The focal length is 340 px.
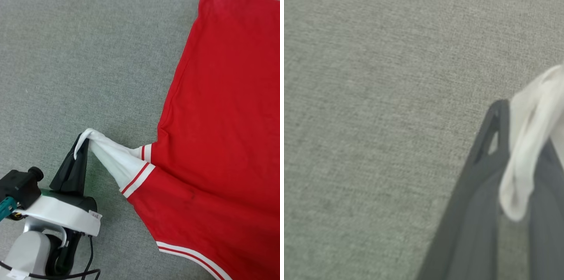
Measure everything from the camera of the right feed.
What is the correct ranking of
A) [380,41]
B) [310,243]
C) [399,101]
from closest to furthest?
[310,243] < [399,101] < [380,41]

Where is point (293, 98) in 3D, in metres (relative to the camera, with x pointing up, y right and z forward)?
(0.018, -0.053, 0.161)

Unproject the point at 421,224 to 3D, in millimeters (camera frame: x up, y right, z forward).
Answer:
(-29, 0, 132)

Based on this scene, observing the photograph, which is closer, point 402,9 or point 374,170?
point 374,170

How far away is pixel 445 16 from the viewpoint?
197mm

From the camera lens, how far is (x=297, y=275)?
126 mm

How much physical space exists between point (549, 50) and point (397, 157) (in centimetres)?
10.5

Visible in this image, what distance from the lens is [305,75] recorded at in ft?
0.553

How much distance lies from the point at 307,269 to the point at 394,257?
26 millimetres

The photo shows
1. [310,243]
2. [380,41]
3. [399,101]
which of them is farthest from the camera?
[380,41]

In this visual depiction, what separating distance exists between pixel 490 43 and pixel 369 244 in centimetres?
11.6

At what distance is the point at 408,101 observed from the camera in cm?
16.0

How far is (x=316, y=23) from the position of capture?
189 millimetres

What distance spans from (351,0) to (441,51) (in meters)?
0.063

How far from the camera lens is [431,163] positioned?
14.4 cm

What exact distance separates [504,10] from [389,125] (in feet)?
0.361

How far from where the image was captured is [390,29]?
0.188 m

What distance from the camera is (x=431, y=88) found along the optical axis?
0.541 feet

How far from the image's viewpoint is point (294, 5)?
0.648 ft

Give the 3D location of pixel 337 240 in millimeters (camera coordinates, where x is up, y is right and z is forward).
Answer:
(-32, -27, 130)

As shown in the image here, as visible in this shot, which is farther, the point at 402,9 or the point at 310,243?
the point at 402,9

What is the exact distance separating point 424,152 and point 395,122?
0.019 meters
